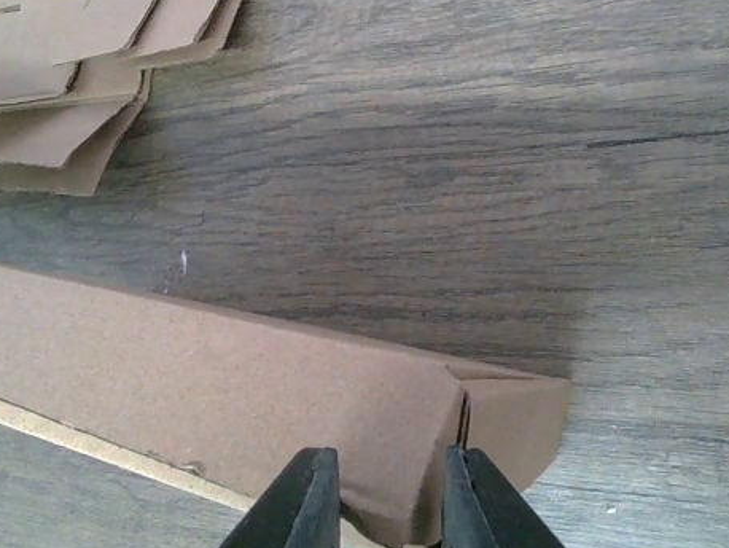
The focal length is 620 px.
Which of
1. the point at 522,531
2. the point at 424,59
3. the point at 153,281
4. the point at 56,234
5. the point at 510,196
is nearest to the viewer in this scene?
the point at 522,531

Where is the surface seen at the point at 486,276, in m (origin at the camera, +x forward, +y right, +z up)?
(0.237, 0.047, -0.001)

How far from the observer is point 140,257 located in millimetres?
312

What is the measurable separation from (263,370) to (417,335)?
14.1 centimetres

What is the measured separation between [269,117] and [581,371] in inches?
6.94

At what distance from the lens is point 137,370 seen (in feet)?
0.393

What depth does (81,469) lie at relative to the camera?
313mm

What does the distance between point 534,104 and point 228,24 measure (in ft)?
0.478

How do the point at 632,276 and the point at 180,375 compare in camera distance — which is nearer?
the point at 180,375

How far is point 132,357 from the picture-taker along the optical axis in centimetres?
12.2

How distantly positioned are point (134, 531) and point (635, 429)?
0.750 feet

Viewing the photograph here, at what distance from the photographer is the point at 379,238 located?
0.258 meters

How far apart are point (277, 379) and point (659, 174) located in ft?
0.551

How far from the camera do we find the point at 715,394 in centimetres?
20.1

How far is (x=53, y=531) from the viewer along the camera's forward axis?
1.040 feet

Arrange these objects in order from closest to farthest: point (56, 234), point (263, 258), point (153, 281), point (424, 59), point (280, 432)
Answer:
point (280, 432) → point (424, 59) → point (263, 258) → point (153, 281) → point (56, 234)

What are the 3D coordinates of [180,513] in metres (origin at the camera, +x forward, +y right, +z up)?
(0.285, -0.083, -0.109)

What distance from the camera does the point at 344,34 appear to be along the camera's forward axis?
0.276 meters

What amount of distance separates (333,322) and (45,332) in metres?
0.141

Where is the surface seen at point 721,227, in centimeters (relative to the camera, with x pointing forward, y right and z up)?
(20.5, 12.1, 1.6)

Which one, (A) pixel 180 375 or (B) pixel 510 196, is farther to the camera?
(B) pixel 510 196

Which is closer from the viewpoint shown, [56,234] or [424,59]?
[424,59]

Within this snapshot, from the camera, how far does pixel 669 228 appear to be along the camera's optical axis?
21.2 cm
